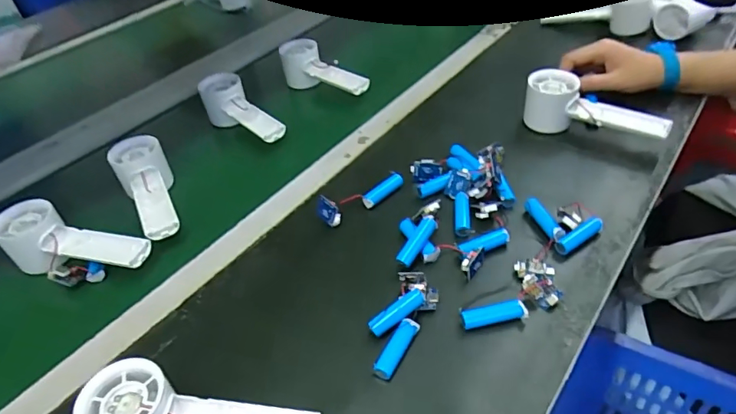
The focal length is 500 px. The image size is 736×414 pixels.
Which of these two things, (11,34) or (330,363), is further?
(11,34)

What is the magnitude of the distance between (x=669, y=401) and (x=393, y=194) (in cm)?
40.4

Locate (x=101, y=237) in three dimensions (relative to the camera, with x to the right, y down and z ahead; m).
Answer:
(-0.271, 0.031, 0.507)

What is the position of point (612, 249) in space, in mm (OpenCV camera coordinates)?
(223, 39, 456)

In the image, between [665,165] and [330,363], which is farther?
[665,165]

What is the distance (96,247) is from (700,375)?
25.40 inches

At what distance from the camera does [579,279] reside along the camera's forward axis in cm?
43.5

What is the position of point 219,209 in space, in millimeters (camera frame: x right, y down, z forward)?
(-192, 3, 645)

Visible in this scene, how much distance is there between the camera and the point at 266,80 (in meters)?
0.781

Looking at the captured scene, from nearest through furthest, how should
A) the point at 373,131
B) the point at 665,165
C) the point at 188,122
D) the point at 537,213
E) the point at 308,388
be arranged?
the point at 308,388 → the point at 537,213 → the point at 665,165 → the point at 373,131 → the point at 188,122

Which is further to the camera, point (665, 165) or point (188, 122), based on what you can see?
point (188, 122)

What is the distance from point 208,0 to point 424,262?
3.023 feet

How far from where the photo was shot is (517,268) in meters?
0.444

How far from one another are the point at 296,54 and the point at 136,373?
20.68 inches

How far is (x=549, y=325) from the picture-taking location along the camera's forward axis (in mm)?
402

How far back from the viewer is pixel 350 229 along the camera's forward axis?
506 millimetres

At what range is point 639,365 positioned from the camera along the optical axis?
56.7 centimetres

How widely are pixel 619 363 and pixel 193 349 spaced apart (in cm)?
47.3

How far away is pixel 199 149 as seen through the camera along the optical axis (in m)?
0.694

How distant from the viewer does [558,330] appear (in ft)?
1.305

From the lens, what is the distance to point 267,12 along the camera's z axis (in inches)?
42.64

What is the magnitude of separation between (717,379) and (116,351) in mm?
588

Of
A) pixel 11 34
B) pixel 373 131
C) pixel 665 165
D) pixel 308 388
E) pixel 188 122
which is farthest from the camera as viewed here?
pixel 11 34
